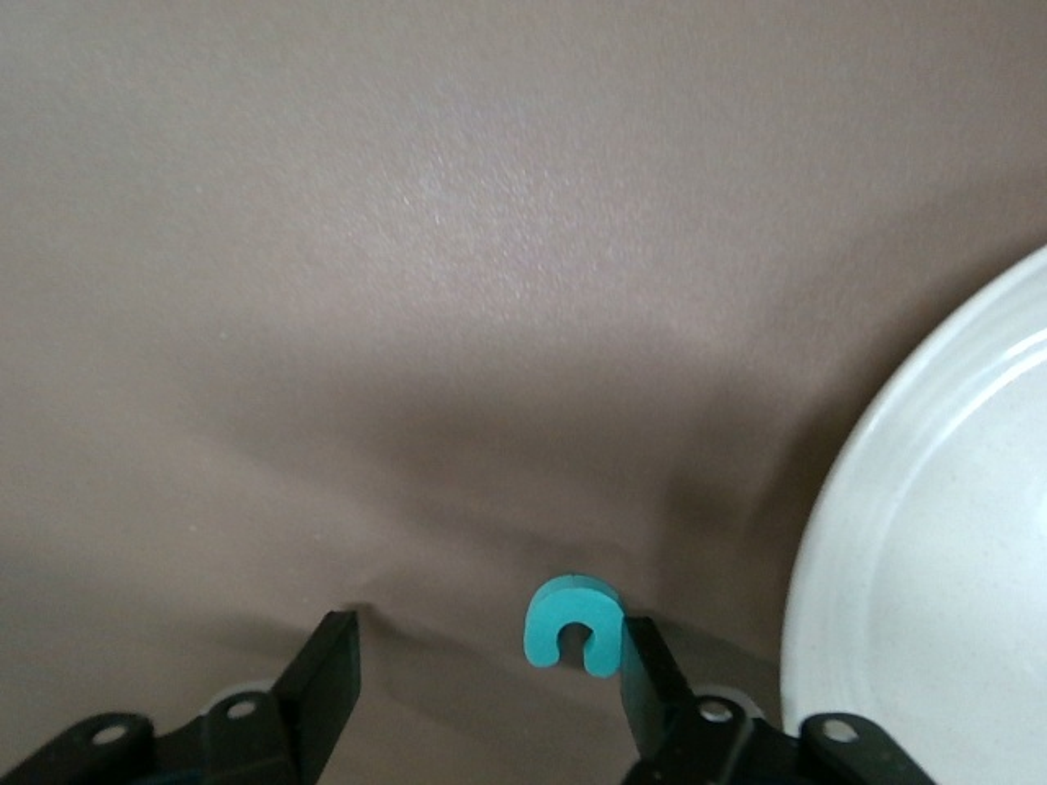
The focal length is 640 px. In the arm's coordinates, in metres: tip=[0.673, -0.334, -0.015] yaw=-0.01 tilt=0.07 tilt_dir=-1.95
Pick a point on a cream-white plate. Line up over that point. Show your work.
Cream-white plate: pixel (918, 612)
Spot straight below the gripper: (488, 639)
Error right in the image ≈ 0.104 m
Error up in the image ≈ 0.010 m
Image right, in the arm's axes = (cos(yaw), sin(yaw)) = (cos(-0.01), sin(-0.01)) = (1.000, -0.010)
Image up, in the arm's axes = (-sin(yaw), cos(yaw)) = (0.010, 1.000)
Move = error right × image right + error up × image up = 0.104 × (1.000, -0.010) + 0.010 × (0.010, 1.000) = (0.104, 0.009) m
Target = tip + move = (0.673, -0.334) + (0.104, 0.009) = (0.777, -0.325) m
Distance to move = √(0.104² + 0.009²) = 0.104 m
Lined up to begin with (within 0.02 m)? 0.104 ≥ 0.02, so no
